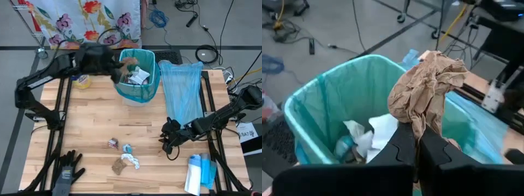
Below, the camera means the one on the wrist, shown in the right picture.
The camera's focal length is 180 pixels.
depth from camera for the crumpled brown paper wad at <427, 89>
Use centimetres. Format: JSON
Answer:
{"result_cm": 9.8}
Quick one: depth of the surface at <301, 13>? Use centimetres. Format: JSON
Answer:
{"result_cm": 256.1}
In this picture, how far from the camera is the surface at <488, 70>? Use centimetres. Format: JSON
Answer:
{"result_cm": 211.6}
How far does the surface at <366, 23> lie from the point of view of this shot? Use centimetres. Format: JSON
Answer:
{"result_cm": 259.9}
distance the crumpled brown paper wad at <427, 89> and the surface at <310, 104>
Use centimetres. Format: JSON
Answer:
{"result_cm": 21.9}
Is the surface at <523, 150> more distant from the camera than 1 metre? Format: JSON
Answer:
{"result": false}
